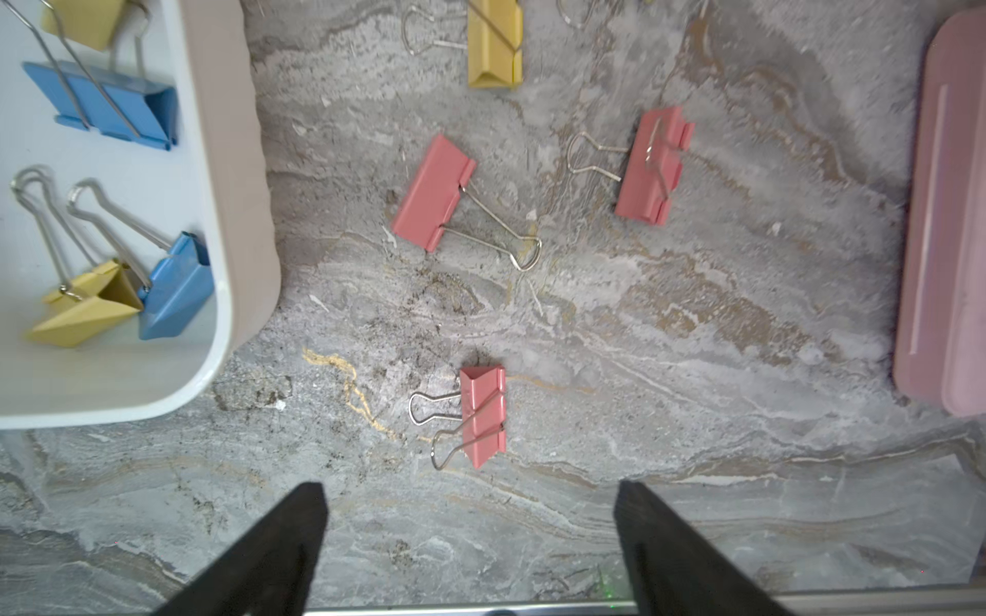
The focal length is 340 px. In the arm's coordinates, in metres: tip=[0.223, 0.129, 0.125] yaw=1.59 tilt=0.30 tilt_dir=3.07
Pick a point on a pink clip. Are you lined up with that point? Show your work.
Pink clip: at (482, 416)
Going straight down, the gripper lands at: (469, 361)
Gap right in the image: about 0.007 m
Gap up in the image: about -0.026 m
Image right, in the arm's axes = (cos(yaw), sin(yaw)) = (cos(1.59), sin(1.59)) = (-0.019, 1.000)
Image up, in the arm's axes = (-sin(yaw), cos(yaw)) = (-1.000, -0.019)
Move = gap right * image right + gap up * image up = 0.007 * (-0.019, 1.000) + (-0.026) * (-1.000, -0.019) = (0.026, 0.007) m
Target = tip + move = (0.223, 0.129) + (0.026, 0.007) = (0.249, 0.136) m
Distance to move = sqrt(0.026^2 + 0.007^2) = 0.027 m
Lined up (within 0.02 m)? 0.027 >= 0.02, so no
